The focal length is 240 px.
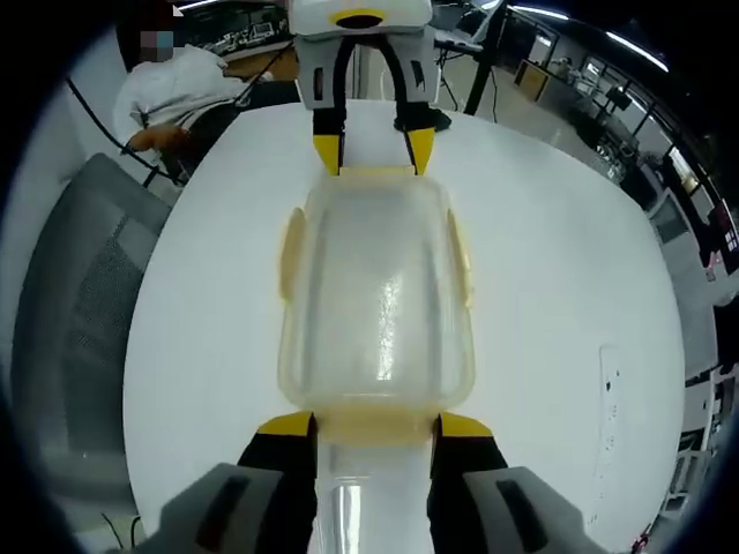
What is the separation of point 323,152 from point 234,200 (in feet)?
0.481

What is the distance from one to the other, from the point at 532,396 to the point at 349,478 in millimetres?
180

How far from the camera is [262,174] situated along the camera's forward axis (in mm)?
261

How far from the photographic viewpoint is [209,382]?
17.1cm

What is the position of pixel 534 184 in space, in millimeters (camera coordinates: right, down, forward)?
(255, -175, 289)

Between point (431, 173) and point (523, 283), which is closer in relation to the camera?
point (523, 283)

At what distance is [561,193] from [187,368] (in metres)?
0.566

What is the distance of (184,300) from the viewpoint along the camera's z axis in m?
0.196

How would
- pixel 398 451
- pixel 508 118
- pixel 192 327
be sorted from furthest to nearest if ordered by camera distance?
pixel 508 118 > pixel 192 327 > pixel 398 451

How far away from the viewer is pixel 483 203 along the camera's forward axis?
0.259m

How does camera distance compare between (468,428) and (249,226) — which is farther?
(249,226)

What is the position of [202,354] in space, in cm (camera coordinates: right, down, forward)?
(-15.4, 5.5, 17.9)

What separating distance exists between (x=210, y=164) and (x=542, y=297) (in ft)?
1.577

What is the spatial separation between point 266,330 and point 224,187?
20.8 centimetres

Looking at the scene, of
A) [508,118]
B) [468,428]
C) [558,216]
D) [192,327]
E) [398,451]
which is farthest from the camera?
[508,118]

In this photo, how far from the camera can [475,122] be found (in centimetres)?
34.4

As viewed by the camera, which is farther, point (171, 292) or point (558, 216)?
point (558, 216)

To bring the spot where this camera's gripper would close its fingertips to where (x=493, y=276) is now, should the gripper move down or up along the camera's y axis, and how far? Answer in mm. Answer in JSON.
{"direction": "up", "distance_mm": 74}

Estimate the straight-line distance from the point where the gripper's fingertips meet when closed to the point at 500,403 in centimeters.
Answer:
12.1

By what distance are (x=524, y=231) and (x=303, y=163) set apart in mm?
291

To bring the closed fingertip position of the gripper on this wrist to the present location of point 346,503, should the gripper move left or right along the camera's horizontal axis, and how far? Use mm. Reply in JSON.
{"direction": "left", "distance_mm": 31}

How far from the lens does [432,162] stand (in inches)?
11.06

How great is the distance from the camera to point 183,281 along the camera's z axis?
203 millimetres

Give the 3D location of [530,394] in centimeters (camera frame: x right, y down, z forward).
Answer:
(15.1, 9.4, 18.1)

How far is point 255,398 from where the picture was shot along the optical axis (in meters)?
0.171

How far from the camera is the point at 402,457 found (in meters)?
0.160

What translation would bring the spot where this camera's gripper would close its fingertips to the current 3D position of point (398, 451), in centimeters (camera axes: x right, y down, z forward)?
(1.0, 6.8, 3.5)
